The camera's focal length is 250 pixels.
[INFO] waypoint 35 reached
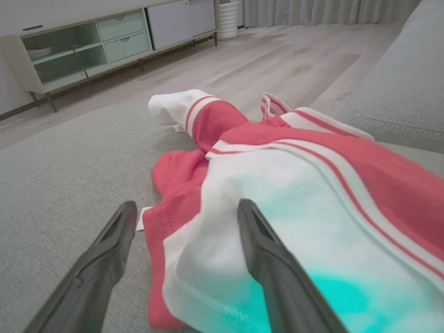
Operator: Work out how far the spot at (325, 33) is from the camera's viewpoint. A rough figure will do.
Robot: About 275 cm
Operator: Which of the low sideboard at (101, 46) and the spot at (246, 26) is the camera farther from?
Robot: The spot at (246, 26)
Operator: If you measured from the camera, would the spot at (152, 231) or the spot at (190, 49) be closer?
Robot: The spot at (152, 231)
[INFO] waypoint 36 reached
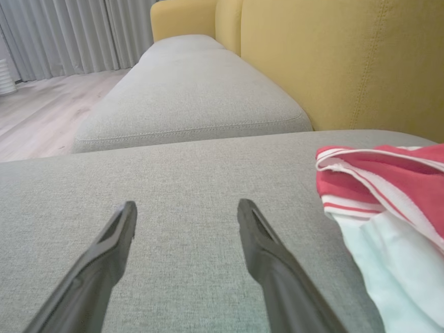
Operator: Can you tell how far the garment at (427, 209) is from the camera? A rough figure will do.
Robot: About 16 cm
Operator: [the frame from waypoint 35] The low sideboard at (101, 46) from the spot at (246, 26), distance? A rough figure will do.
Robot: About 250 cm
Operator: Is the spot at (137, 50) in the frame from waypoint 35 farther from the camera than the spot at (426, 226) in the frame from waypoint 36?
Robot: Yes
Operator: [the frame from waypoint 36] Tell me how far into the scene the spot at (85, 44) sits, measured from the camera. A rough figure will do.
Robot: About 313 cm
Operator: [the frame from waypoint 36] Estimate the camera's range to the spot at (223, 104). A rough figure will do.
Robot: About 59 cm
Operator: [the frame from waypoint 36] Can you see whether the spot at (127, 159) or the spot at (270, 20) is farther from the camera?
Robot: The spot at (270, 20)
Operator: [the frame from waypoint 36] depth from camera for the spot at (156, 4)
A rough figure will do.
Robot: About 245 cm
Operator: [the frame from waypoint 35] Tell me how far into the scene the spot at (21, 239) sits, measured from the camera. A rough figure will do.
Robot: About 18 cm
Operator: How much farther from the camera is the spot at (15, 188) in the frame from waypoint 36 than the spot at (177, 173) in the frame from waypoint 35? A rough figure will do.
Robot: 7 cm
